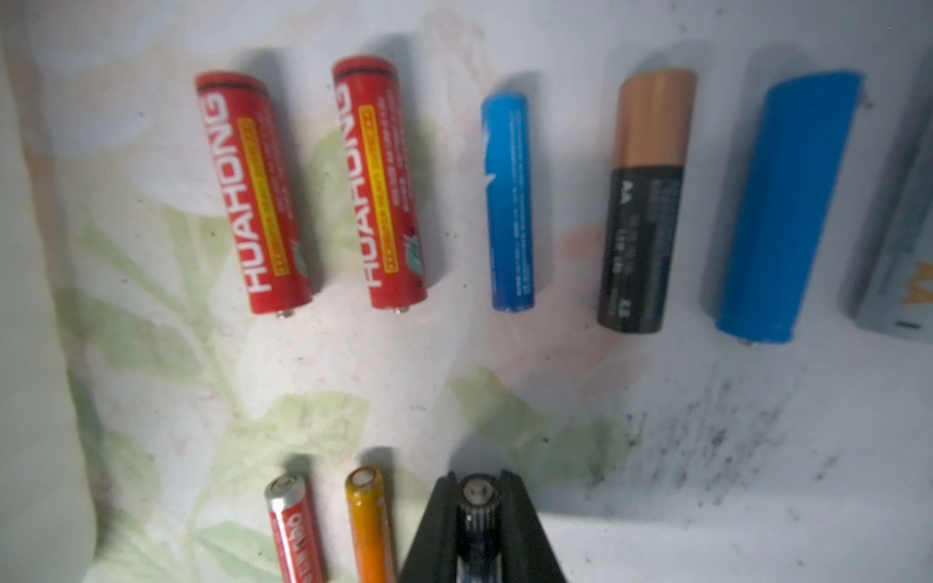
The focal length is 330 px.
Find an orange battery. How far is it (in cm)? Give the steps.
Position in the image: (367, 505)
Edge pixels: (351, 528), (388, 523)
Span in pixels = √((388 − 351)² + (528 − 523)²) = 37 px
True span ≈ 1.0 cm
Depth = focal length × true span / span in pixels = 330 × 1.0 / 37 = 8.9 cm
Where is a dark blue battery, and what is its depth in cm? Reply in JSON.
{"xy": [507, 106], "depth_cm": 6.6}
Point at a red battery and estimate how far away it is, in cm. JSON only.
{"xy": [231, 94], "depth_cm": 6.7}
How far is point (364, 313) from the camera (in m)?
0.087
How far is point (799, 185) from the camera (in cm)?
6.4
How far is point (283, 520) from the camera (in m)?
0.093
